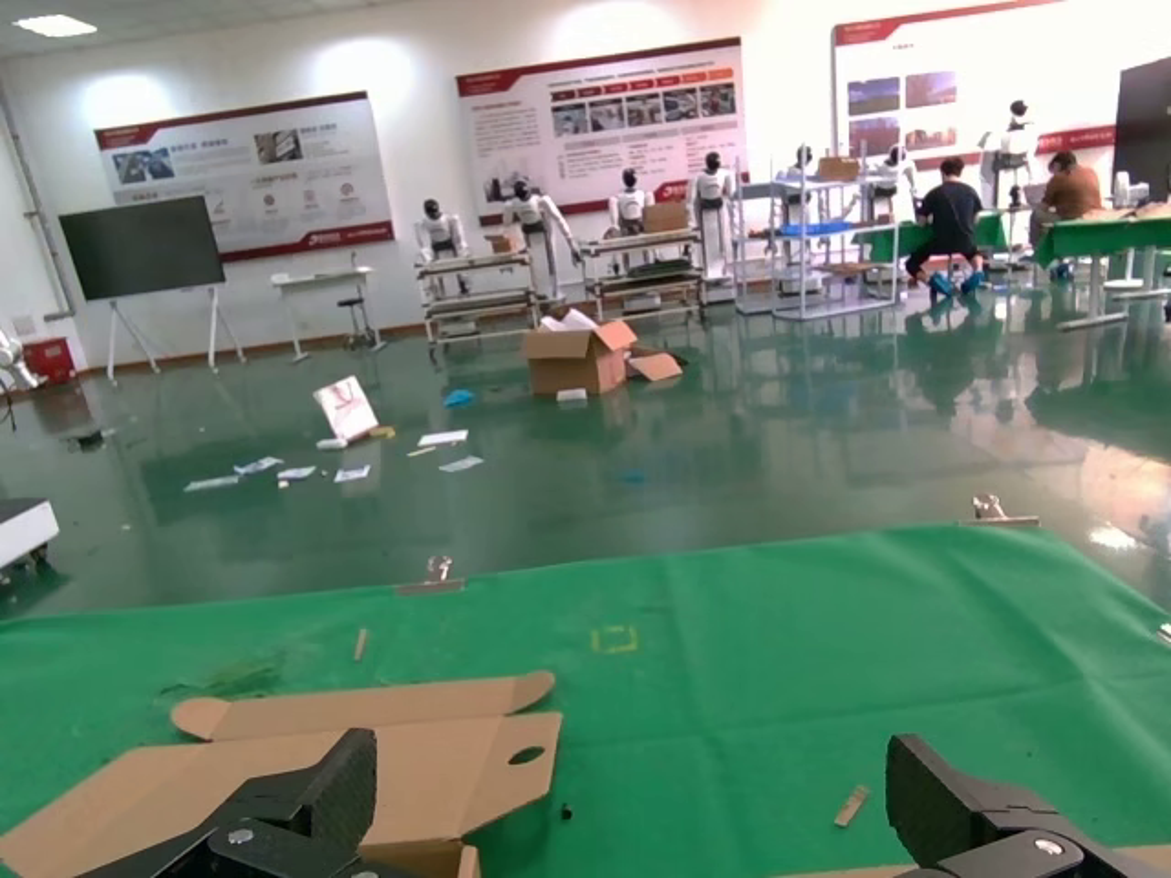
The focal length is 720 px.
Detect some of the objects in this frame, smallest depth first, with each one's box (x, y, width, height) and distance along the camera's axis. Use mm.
1. open cardboard box: [0, 671, 562, 207], 471 mm
2. metal binder clip: [395, 556, 72, 40], 770 mm
3. white small desk: [0, 499, 59, 70], 2626 mm
4. flattened brown cardboard box: [521, 320, 116, 75], 4161 mm
5. white humanoid robot: [981, 101, 58, 106], 6139 mm
6. white humanoid robot: [871, 146, 48, 75], 6190 mm
7. red box: [24, 338, 51, 46], 6241 mm
8. black television screen: [60, 198, 165, 102], 6248 mm
9. wall poster board: [833, 0, 311, 165], 6278 mm
10. wall poster board: [95, 93, 298, 169], 6410 mm
11. white small desk: [271, 265, 115, 97], 6630 mm
12. white humanoid robot: [688, 152, 48, 132], 6641 mm
13. wall poster board: [457, 38, 290, 187], 6666 mm
14. white humanoid robot: [415, 199, 55, 101], 6736 mm
15. white humanoid robot: [503, 179, 79, 123], 6753 mm
16. white humanoid robot: [609, 168, 46, 68], 6794 mm

